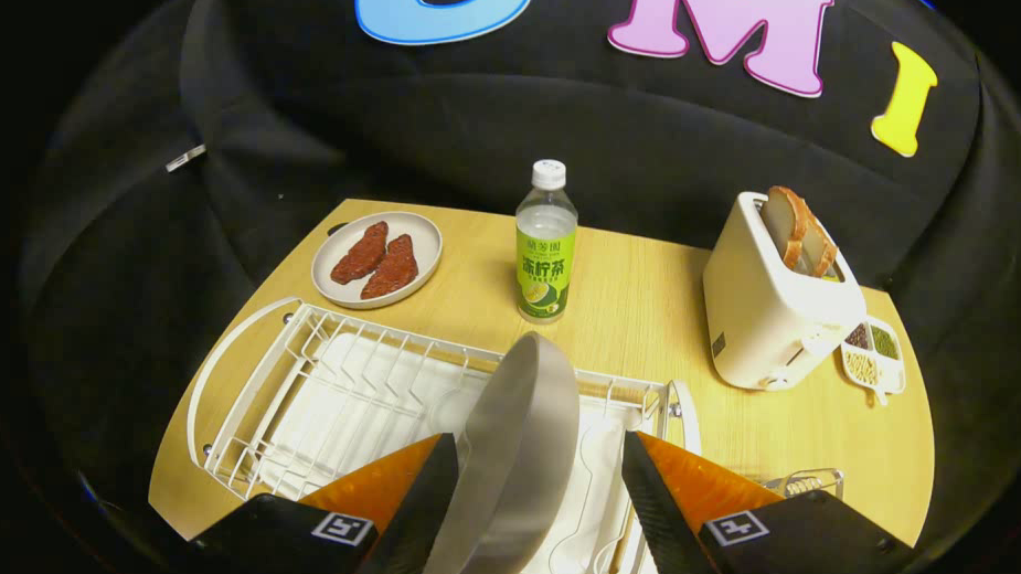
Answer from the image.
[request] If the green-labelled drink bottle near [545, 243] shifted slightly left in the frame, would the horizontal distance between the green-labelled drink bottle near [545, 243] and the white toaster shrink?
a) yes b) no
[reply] b
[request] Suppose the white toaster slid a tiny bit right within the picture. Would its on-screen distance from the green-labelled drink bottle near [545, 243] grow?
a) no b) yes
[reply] b
